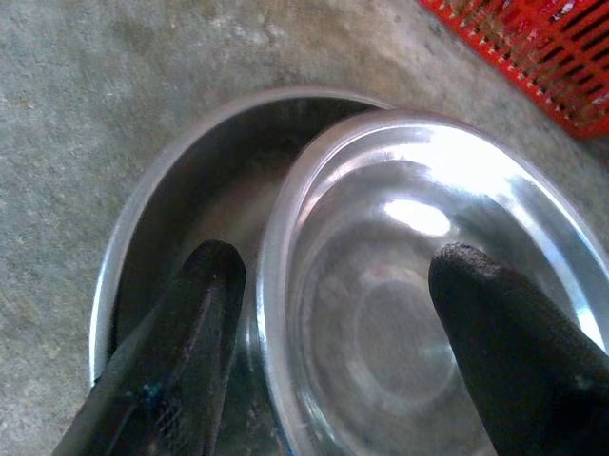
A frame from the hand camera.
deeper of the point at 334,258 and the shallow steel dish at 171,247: point at 334,258
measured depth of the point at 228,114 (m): 0.114
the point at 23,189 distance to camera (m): 0.110
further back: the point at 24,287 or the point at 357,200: point at 357,200
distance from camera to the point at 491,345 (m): 0.074
